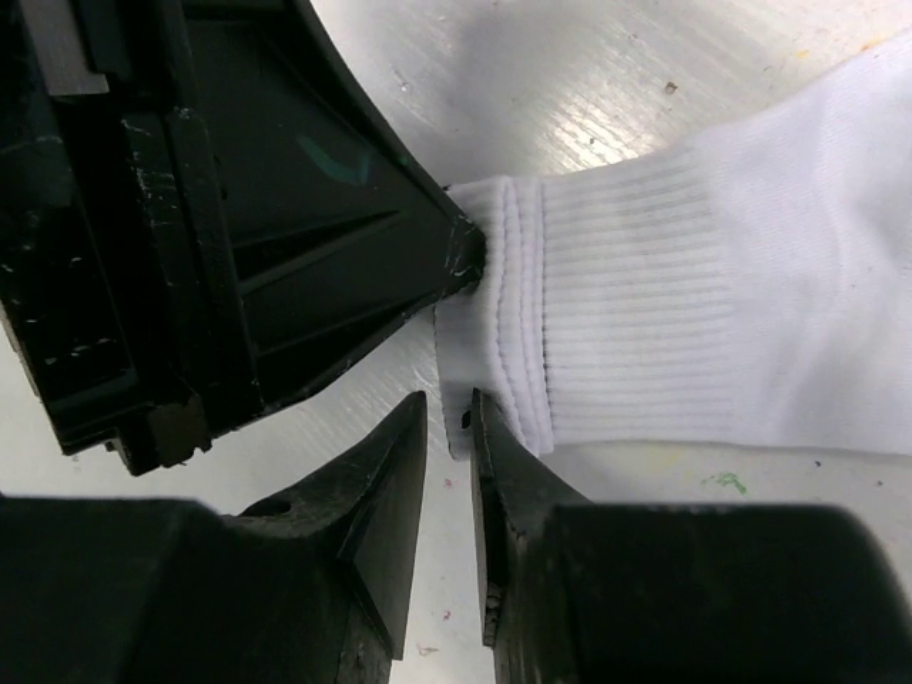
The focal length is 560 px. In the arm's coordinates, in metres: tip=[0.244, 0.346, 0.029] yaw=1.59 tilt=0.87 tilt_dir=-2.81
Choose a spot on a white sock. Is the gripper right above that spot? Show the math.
White sock: at (710, 288)
Going straight down, the gripper lands at: (459, 403)
Error right in the picture ~ 0.065 m
Error up in the picture ~ 0.031 m
Picture right, in the arm's axes = (cos(yaw), sin(yaw)) = (cos(1.59), sin(1.59)) = (-0.019, 1.000)
Picture up, in the arm's axes = (-sin(yaw), cos(yaw)) = (-1.000, -0.019)
Move = error right * picture right + error up * picture up = 0.065 * (-0.019, 1.000) + 0.031 * (-1.000, -0.019) = (-0.032, 0.064) m
Target = tip + move = (0.244, 0.346) + (-0.032, 0.064) = (0.212, 0.410) m
Distance to move = sqrt((-0.032)**2 + 0.064**2) = 0.072 m
Lined up (within 0.02 m)? 0.072 >= 0.02, so no
